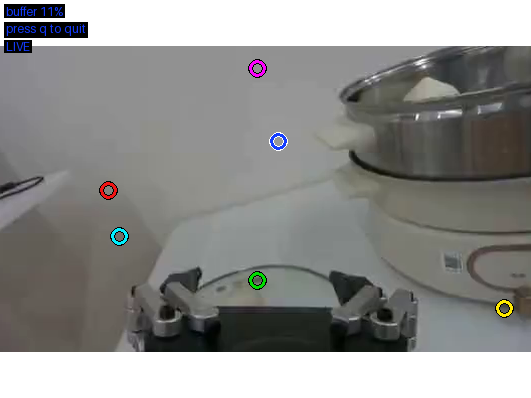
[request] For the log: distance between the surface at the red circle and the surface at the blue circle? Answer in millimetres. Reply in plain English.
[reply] Close to 414 millimeters.
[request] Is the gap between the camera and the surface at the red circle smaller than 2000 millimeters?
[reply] Yes
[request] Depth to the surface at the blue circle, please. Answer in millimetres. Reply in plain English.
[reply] That's 705 millimeters.
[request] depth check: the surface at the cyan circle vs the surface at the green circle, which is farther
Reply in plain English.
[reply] The surface at the cyan circle, I'd say.
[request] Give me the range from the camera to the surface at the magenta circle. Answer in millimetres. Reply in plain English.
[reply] Roughly 645 millimeters from the viewpoint.
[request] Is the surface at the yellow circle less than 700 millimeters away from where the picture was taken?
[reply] Yes
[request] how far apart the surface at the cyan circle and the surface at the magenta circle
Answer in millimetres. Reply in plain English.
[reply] It comes to 523 millimeters.
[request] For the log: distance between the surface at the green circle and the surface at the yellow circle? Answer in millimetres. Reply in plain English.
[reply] Somewhere around 283 millimeters.
